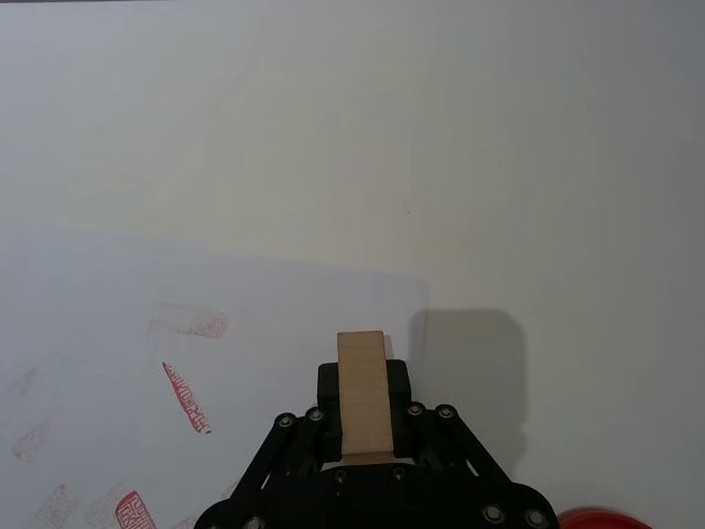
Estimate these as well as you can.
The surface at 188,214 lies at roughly 23.1 centimeters from the camera.
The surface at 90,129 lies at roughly 25.2 centimeters from the camera.
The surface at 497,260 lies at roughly 21.3 centimeters from the camera.
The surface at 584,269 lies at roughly 20.9 centimeters from the camera.
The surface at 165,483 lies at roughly 19.5 centimeters from the camera.
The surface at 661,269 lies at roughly 20.7 centimeters from the camera.
